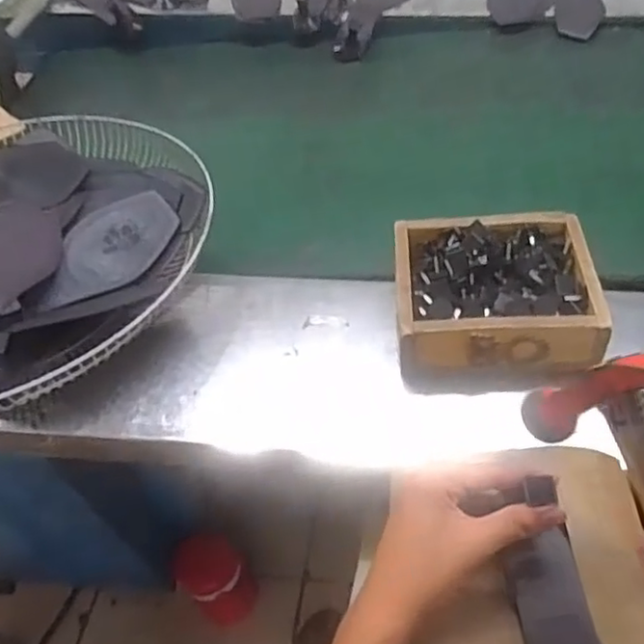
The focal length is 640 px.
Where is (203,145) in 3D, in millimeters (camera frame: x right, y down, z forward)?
(-154, -236, 865)

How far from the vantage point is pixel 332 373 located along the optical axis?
0.61m

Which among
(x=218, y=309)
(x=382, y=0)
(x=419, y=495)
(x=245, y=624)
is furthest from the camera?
(x=245, y=624)

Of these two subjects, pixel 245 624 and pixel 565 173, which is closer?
pixel 565 173

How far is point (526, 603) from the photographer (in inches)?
16.40

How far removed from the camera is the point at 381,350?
613mm

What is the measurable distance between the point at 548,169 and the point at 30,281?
56.2cm

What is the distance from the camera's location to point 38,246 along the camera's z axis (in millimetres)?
640

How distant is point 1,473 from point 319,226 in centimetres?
70.8

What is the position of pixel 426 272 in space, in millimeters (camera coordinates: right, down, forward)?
(100, -48, 603)

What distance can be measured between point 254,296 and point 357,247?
0.17 metres

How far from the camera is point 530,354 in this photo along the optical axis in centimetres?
54.8

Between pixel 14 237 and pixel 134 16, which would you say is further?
pixel 134 16

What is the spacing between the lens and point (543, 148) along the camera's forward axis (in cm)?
74.3

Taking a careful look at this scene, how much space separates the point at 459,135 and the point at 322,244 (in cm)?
22.5

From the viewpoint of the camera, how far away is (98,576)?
1273 millimetres

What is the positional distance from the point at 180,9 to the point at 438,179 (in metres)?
0.61

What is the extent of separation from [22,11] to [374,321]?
888 millimetres

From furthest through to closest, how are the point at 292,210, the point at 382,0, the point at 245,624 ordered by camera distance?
the point at 245,624 → the point at 382,0 → the point at 292,210

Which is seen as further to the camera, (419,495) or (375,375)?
(375,375)

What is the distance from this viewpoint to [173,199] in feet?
2.30

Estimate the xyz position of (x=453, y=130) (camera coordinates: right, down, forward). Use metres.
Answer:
(0.171, -0.248, 0.812)

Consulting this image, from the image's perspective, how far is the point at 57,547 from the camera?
4.035 feet
